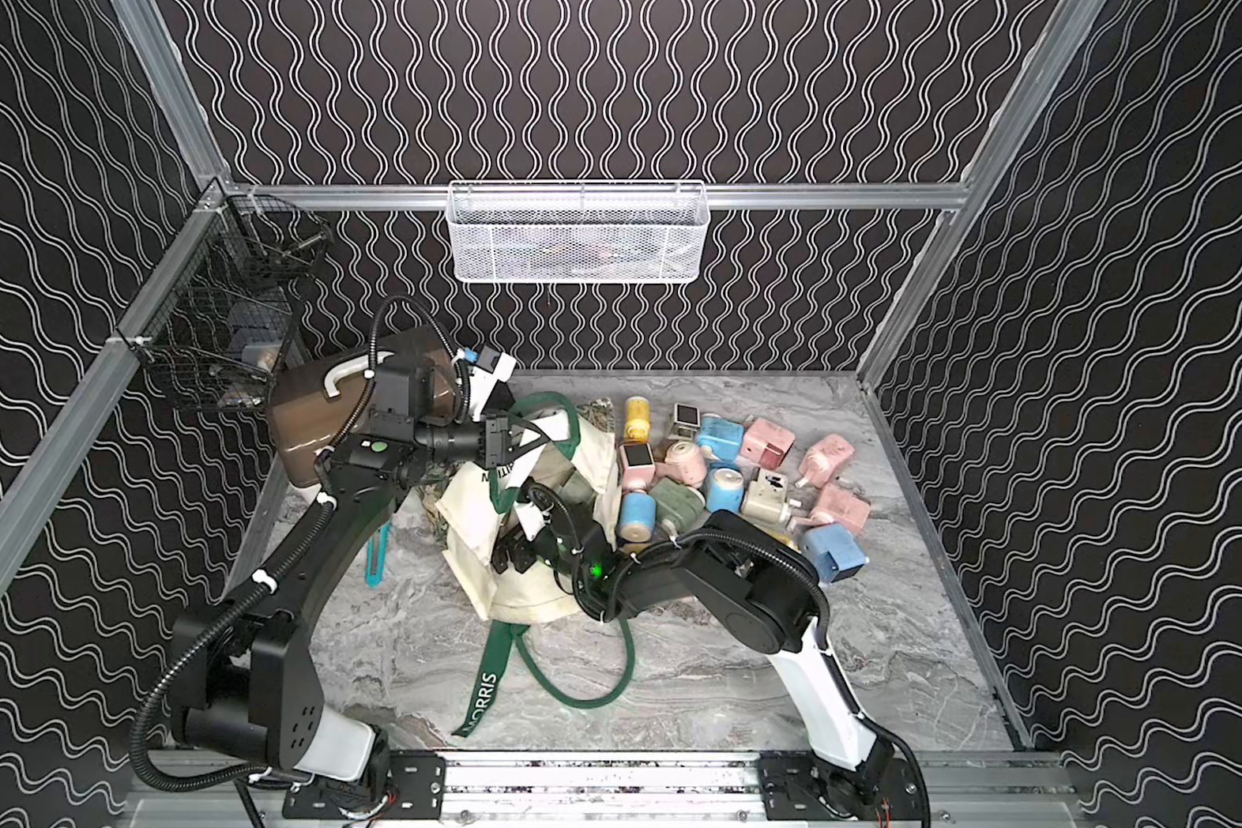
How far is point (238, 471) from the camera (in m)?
1.02
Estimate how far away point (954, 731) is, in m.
0.81
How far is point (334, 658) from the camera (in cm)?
86.9
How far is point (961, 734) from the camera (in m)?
0.80
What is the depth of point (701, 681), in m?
0.85
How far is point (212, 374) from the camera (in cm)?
82.7
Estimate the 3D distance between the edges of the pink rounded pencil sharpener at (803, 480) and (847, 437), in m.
0.10
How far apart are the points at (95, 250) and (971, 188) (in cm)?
123.0
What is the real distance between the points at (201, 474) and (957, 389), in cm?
122.7
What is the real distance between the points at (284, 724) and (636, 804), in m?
0.51
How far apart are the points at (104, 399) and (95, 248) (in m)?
0.18
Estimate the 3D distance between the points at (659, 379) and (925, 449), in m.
0.51
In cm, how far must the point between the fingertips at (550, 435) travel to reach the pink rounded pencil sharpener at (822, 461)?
52.5
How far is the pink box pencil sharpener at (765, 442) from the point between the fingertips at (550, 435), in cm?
48.2
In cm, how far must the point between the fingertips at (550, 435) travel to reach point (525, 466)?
5.1
